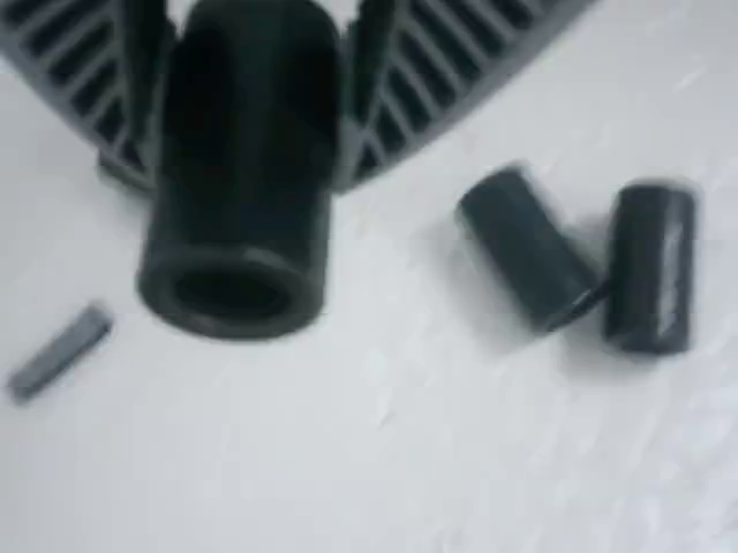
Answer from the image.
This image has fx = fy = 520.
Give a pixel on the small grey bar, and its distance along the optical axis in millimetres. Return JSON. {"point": [59, 351], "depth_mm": 219}
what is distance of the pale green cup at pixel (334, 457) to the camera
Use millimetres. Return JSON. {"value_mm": null}
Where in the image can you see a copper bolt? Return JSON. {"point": null}
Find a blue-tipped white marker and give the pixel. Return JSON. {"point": null}
